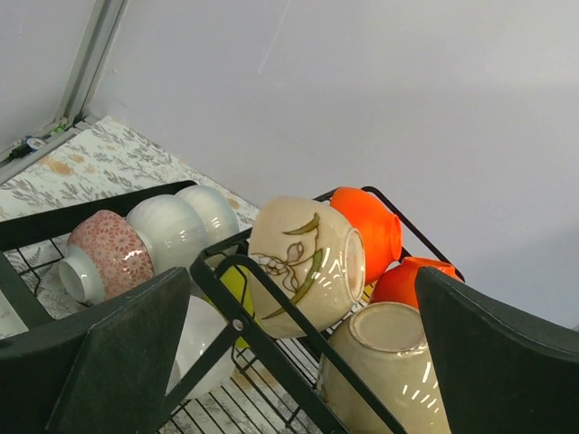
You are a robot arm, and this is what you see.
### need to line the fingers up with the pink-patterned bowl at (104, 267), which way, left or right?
left

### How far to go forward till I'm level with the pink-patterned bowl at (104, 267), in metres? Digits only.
0.128

